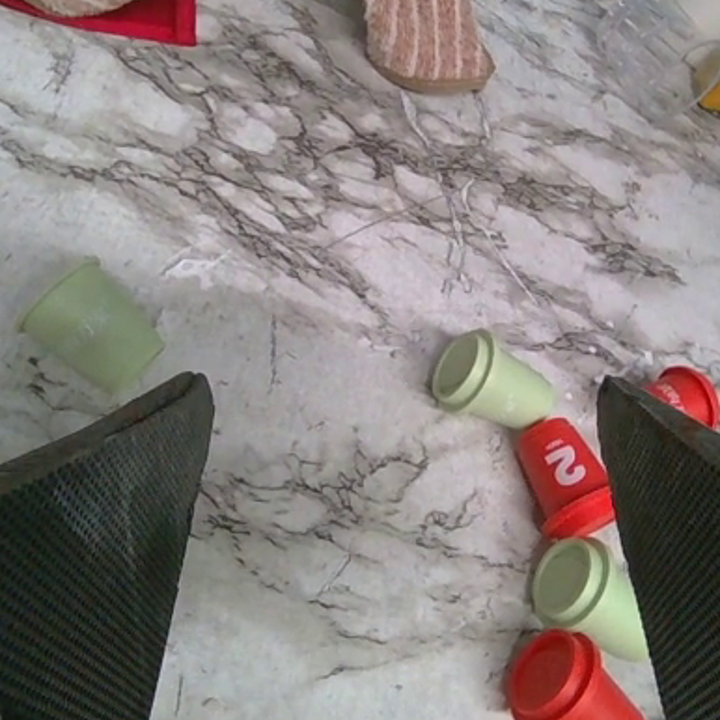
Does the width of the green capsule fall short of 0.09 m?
Yes
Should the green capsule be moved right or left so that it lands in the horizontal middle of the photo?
Right
